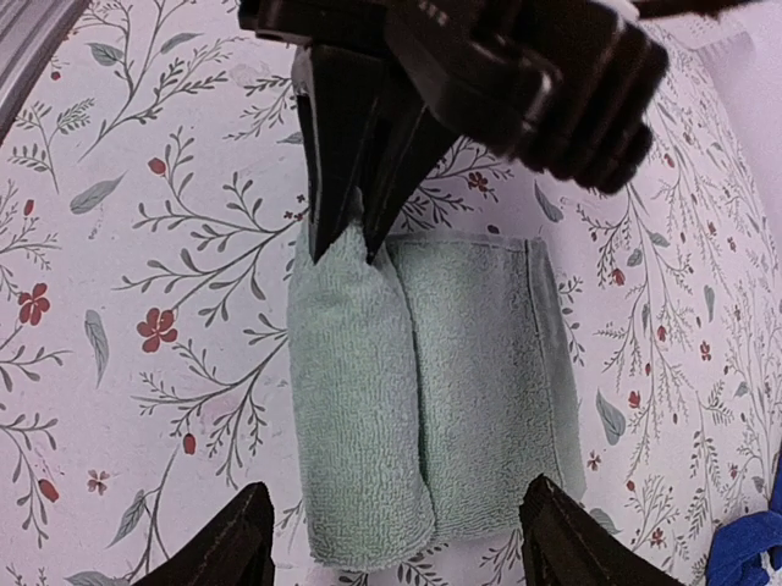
Sideways move to line up with the small sage-green terry towel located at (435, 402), please. Reply in plain English.
The left/right gap between the gripper fingers and the small sage-green terry towel measures 16 mm right.
Give the along-axis distance from the fingertip plane to the small sage-green terry towel. Reply in plain English.
In the gripper's forward direction, the gap from the tips to the small sage-green terry towel measures 62 mm.
